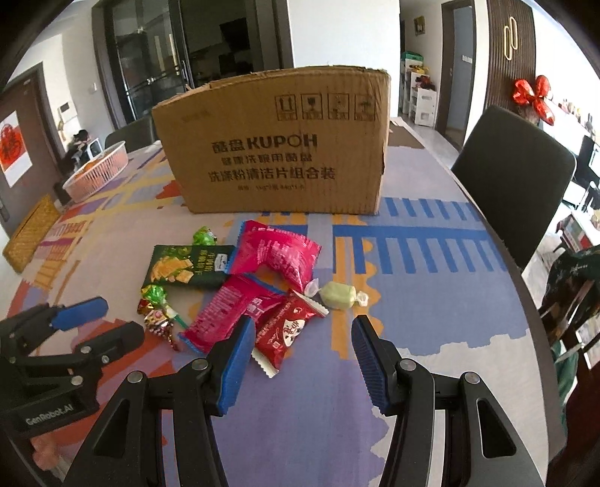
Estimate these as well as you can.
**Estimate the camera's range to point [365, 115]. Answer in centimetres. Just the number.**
15.5

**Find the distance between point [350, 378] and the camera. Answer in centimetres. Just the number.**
13.8

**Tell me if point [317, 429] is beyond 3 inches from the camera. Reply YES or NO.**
YES

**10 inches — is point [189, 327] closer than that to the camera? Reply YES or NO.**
YES

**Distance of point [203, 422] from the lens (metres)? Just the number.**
0.048

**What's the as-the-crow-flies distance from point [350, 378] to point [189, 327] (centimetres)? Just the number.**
12.3

